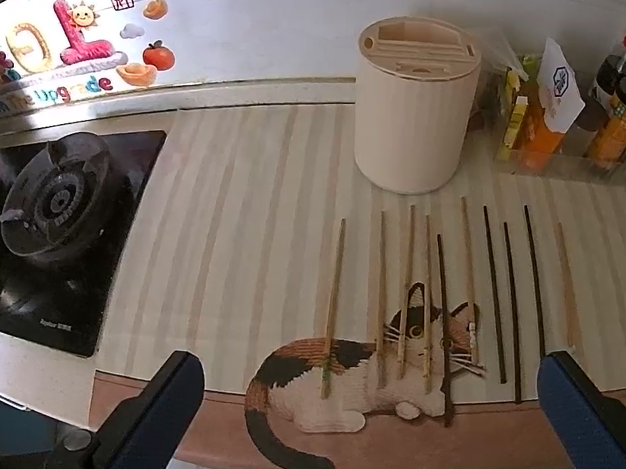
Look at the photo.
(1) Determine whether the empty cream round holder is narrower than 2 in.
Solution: no
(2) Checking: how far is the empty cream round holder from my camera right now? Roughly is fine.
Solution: From the viewpoint of this photo, the empty cream round holder is 17 in away.
